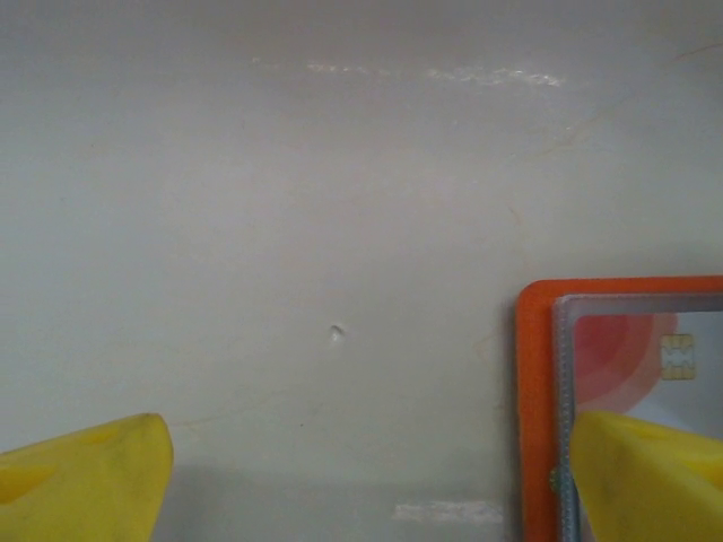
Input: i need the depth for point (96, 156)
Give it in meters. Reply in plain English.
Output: Measured from the camera, point (96, 156) is 0.13 metres away.
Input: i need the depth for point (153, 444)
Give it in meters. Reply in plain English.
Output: Measured from the camera, point (153, 444) is 0.09 metres away.
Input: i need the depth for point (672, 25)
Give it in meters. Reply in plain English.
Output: Measured from the camera, point (672, 25) is 0.13 metres away.
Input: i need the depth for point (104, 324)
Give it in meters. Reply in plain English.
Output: Measured from the camera, point (104, 324) is 0.13 metres away.
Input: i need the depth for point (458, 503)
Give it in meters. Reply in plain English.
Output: Measured from the camera, point (458, 503) is 0.12 metres away.
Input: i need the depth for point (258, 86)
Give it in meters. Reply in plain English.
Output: Measured from the camera, point (258, 86) is 0.13 metres away.
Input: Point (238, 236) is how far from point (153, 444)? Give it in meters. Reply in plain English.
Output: The segment joining point (153, 444) and point (238, 236) has a length of 0.06 metres.
